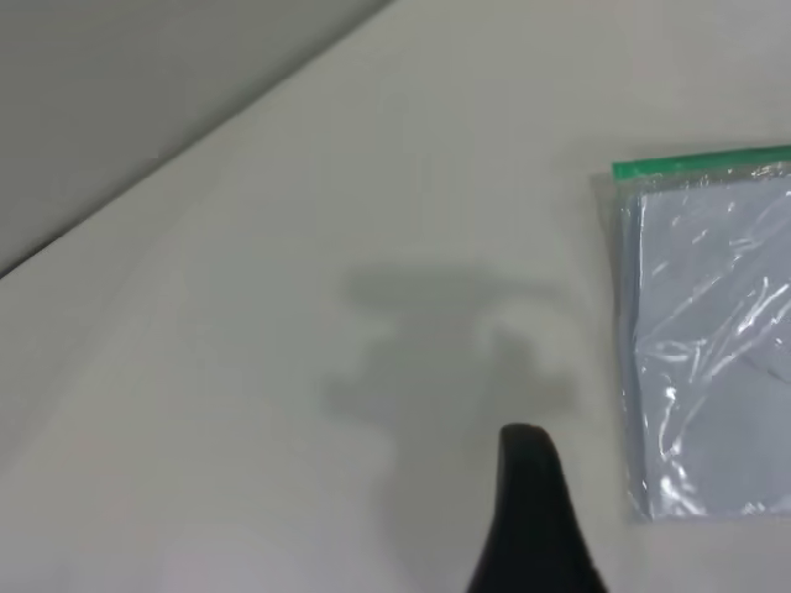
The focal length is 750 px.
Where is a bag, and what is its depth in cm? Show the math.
Pixel: (717, 334)
Endpoints: (697, 155), (710, 515)
Size in pixels = √((710 − 697)² + (515 − 155)²) = 360 px
Actual size ≈ 23.6 cm
Distance = focal length × actual size ÷ size in pixels = 750 × 23.6 ÷ 360 = 49.2 cm
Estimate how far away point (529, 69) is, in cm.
51.9
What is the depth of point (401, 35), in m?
0.528
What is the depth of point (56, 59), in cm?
40.2
